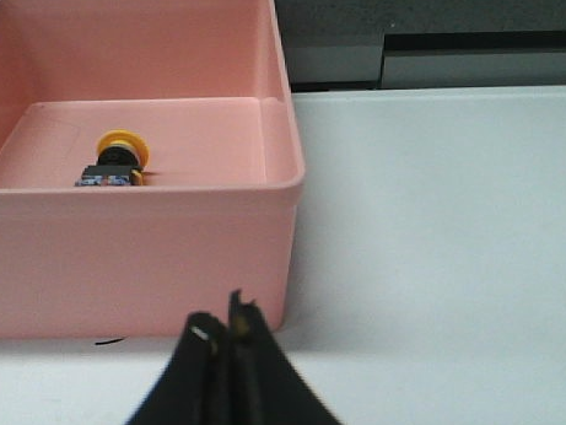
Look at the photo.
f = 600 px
1. Along the approach axis only, how far from the fingertips to the yellow-capped push-button at (114, 159)?
308 mm from the fingertips.
2. Tell me if the yellow-capped push-button at (114, 159) is further right than the fingers. Write 1 for yes and 0 for no.
0
